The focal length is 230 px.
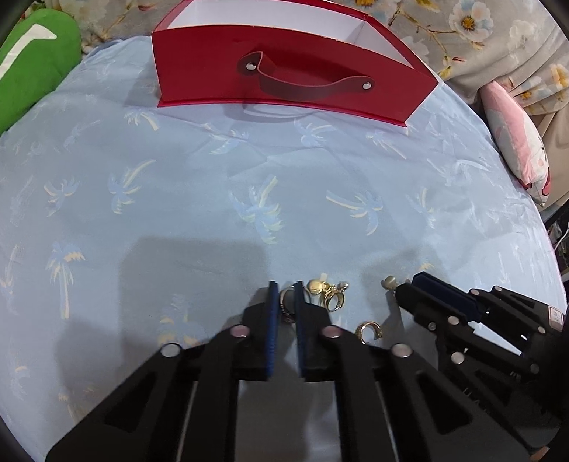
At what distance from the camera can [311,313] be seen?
0.096m

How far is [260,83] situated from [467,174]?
0.329 metres

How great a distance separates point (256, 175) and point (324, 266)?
84 millimetres

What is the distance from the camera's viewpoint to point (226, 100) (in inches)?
8.25

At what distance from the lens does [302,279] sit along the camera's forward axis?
5.39 inches

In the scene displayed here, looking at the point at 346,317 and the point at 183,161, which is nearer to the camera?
the point at 346,317

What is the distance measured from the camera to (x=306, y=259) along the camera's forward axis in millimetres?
144

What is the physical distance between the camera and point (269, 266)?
137 millimetres

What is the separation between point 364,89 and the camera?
0.213 metres

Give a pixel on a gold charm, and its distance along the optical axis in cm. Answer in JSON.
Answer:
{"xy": [328, 293], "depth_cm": 13.5}

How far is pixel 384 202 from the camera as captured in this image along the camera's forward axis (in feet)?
0.604

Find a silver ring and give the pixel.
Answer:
(286,303)

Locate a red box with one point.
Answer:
(286,78)

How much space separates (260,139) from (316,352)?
17.3 cm

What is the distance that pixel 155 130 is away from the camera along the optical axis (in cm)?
17.1

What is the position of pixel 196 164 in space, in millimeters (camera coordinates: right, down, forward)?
(-69, -52, 162)

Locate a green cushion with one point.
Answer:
(31, 67)

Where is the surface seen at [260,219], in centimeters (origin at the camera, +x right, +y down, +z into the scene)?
(-1.6, -0.8, 15.1)

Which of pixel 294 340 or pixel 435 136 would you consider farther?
pixel 435 136

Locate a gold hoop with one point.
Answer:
(369, 330)

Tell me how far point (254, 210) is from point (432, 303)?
0.130 meters

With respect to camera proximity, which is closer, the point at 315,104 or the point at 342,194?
the point at 342,194

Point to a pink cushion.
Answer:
[518, 137]
